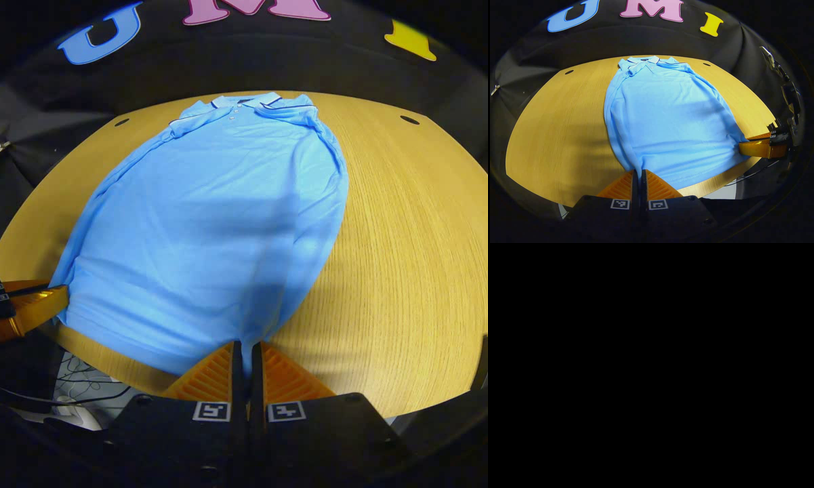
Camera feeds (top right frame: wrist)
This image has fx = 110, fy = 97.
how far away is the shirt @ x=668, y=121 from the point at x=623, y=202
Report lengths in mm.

Approximately 168 millimeters.

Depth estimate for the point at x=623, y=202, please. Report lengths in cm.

Close to 5.7 centimeters.

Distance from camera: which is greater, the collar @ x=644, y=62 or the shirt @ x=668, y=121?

The collar is further away.

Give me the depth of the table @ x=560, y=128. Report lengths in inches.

About 6.7 inches.

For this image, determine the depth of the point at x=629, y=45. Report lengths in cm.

Estimated at 46.3 centimeters.

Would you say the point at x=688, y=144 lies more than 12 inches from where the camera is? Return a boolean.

False

